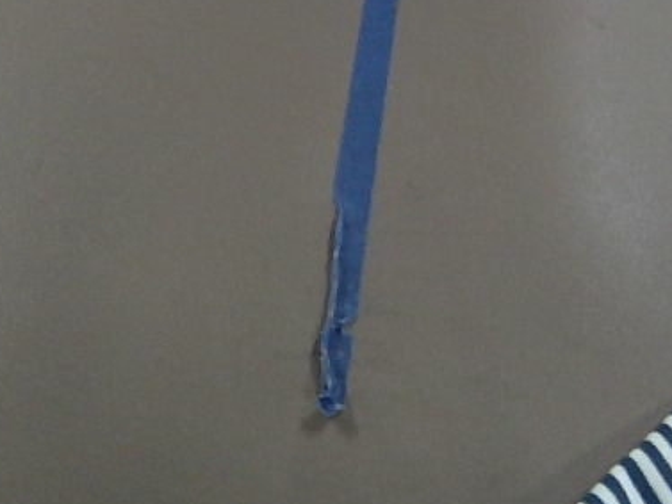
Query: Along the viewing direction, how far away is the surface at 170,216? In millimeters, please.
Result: 205
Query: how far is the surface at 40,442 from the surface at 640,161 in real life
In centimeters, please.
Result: 16.0
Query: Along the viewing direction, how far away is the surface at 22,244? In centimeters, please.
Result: 20.1
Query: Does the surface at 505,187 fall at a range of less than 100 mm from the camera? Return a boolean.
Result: False
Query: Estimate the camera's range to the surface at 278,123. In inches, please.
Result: 8.6
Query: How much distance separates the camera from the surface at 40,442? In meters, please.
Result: 0.178
